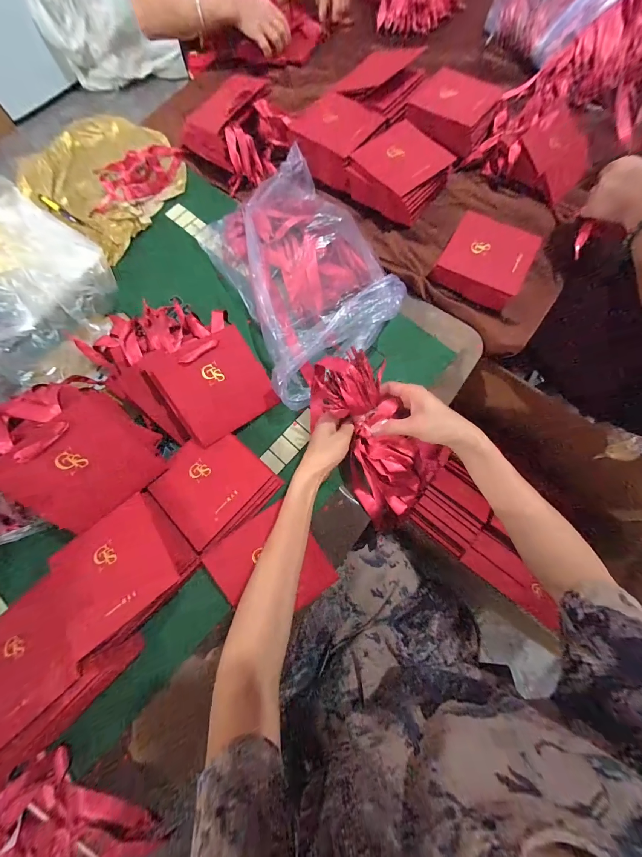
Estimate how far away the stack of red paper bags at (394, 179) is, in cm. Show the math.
Edges: (421, 131), (364, 206)
Real size ≈ 17.9 cm
Size in pixels = √((421 - 364)² + (206 - 131)²) = 94 px
Focal length ≈ 300 px
Depth = focal length · real size / size in pixels = 300 · 17.9 / 94 = 57.1 cm
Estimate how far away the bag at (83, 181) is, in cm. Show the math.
Edges: (21, 158), (125, 254)
Real size ≈ 30.2 cm
Size in pixels = √((125 - 21)² + (254 - 158)²) = 142 px
Depth = focal length · real size / size in pixels = 300 · 30.2 / 142 = 63.8 cm
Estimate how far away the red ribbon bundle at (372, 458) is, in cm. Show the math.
Edges: (307, 363), (412, 508)
Real size ≈ 25.0 cm
Size in pixels = √((412 - 307)² + (508 - 363)²) = 179 px
Depth = focal length · real size / size in pixels = 300 · 25.0 / 179 = 41.9 cm
